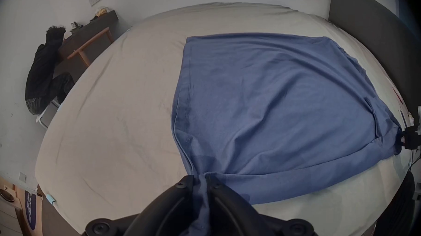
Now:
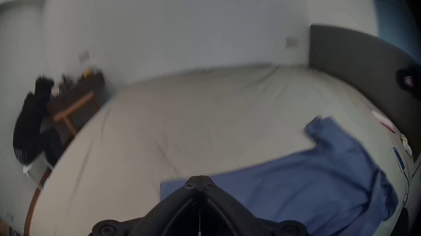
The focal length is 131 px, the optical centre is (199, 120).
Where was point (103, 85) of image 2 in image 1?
[117, 22]
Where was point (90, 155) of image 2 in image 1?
[109, 62]
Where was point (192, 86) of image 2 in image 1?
[210, 11]
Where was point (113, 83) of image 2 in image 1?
[127, 20]
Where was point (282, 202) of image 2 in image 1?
[297, 75]
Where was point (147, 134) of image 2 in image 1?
[168, 36]
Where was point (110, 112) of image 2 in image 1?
[128, 35]
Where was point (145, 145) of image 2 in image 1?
[166, 41]
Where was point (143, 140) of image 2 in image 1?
[165, 40]
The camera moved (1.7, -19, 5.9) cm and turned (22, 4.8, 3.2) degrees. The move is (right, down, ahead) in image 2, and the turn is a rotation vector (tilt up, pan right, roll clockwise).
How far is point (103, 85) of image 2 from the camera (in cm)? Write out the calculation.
Same point in image 1: (117, 22)
Lens distortion: too large to triangulate
Depth by eye ≈ 116.8 cm
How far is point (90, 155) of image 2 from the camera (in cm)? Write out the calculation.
Same point in image 1: (109, 62)
Lens distortion: too large to triangulate
Depth by eye ≈ 40.2 cm
